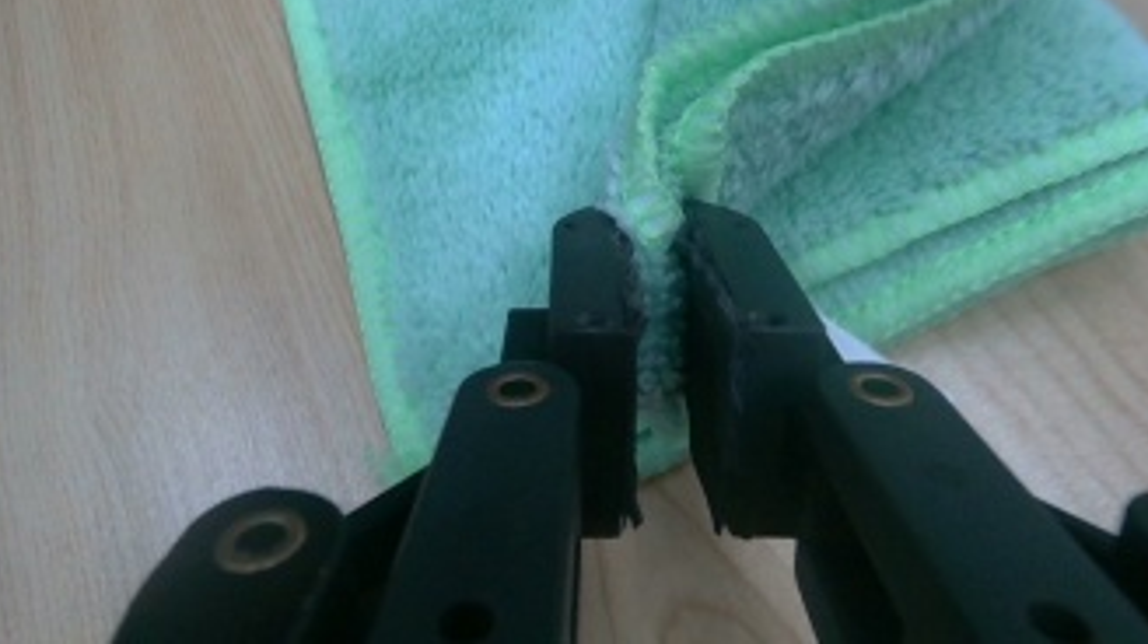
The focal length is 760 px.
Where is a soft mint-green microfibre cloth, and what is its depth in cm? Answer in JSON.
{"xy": [747, 12], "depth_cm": 9.8}
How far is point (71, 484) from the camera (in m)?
0.130
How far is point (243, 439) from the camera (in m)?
0.130
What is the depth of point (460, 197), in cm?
12.6
